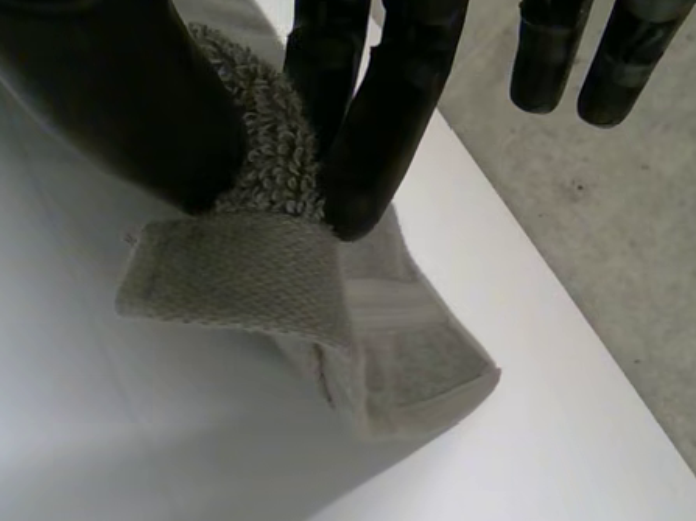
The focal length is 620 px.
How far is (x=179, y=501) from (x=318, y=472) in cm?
7.4

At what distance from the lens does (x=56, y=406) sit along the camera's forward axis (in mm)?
233

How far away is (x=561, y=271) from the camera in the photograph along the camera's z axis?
0.69 m

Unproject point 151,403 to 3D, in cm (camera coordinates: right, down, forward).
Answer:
(-8.4, 6.1, 25.8)

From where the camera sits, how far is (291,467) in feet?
0.92

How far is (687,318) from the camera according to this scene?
61.1cm

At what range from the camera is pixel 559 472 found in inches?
16.95

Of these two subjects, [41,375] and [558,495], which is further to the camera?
[558,495]

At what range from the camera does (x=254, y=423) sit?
0.28 m

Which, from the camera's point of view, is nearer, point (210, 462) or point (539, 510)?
point (210, 462)

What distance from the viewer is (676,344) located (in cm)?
61.7

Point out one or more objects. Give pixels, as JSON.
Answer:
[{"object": "woven hem", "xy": [243, 276]}]

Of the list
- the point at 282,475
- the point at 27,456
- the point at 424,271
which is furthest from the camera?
the point at 424,271

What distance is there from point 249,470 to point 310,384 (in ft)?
0.22

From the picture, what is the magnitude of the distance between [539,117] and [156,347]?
55.6cm

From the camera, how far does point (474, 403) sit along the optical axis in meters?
0.41

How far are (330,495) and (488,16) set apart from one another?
24.54 inches

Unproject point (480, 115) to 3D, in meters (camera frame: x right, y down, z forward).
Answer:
(0.158, -0.173, 0.744)
